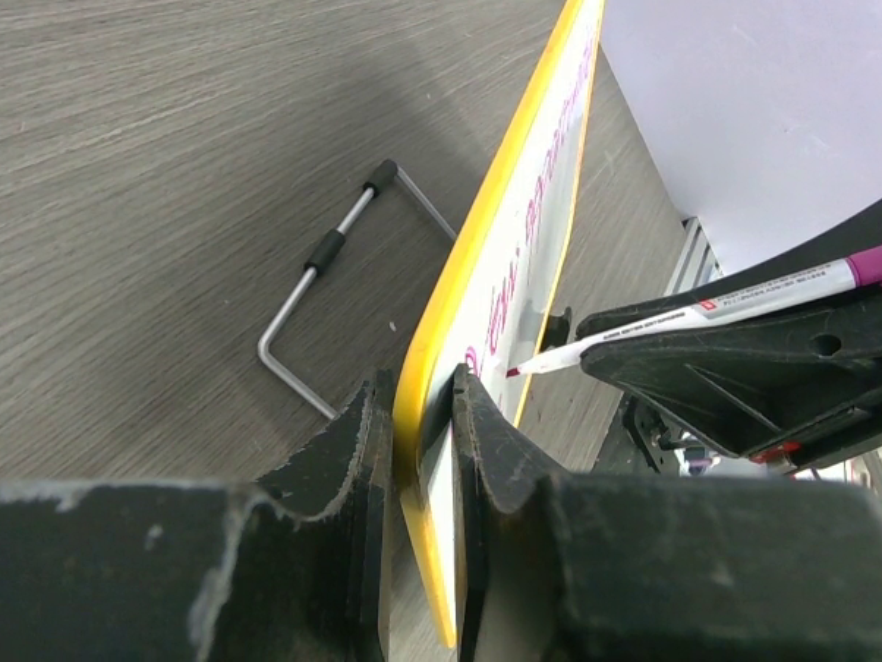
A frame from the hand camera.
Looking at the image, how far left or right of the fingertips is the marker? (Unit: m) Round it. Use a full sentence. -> Laterally, the marker lies away from the gripper tips by 0.14 m right.
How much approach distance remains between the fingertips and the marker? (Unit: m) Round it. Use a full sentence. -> Only counting the approach direction, the marker is forward of the fingertip plane by 0.05 m.
